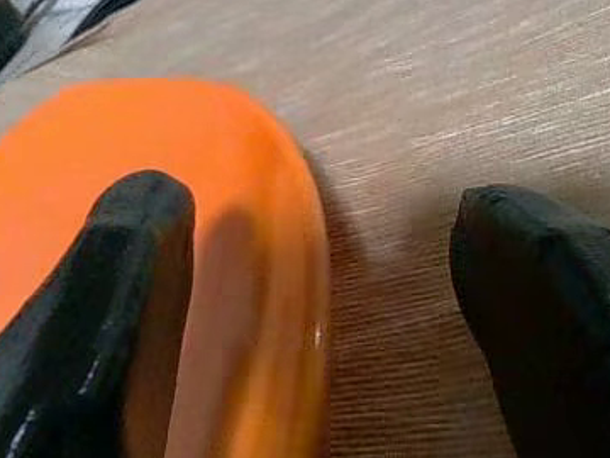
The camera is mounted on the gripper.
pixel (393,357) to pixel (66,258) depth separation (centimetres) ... 4.2
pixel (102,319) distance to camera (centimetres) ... 6.6
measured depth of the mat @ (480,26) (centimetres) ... 17.2
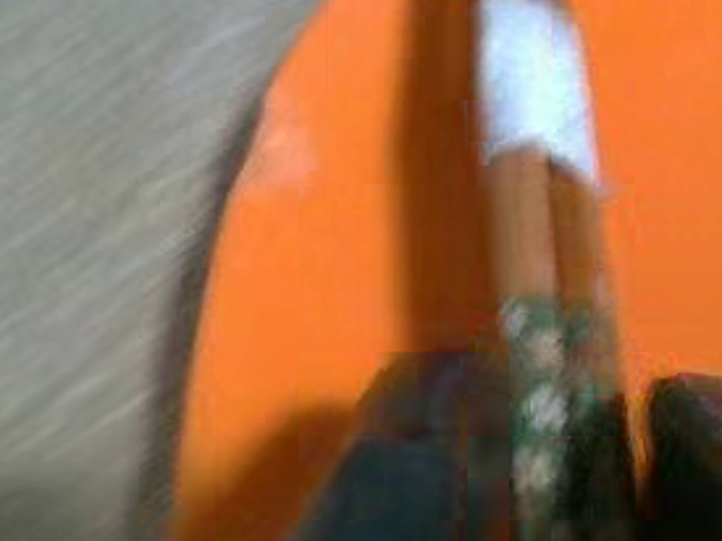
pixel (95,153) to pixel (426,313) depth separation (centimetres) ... 5.8
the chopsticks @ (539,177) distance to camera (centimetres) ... 11.6
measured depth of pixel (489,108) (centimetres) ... 12.7
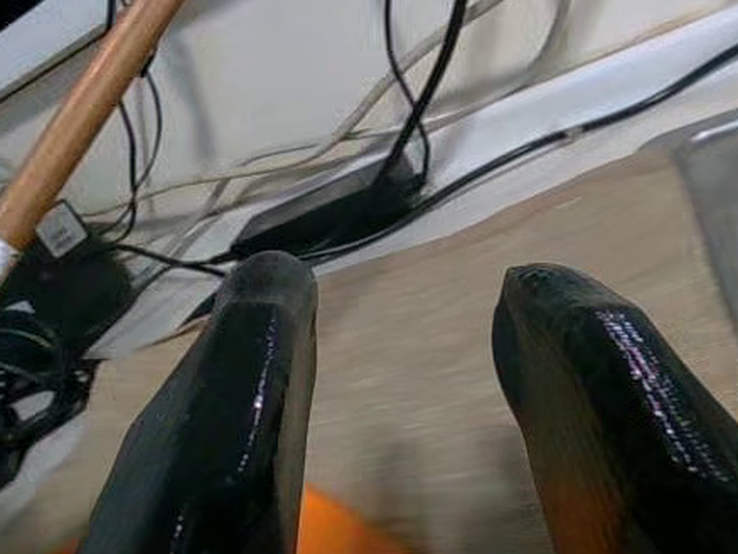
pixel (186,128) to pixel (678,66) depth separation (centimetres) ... 13.5
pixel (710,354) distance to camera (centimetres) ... 20.2
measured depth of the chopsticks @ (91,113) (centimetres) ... 15.3
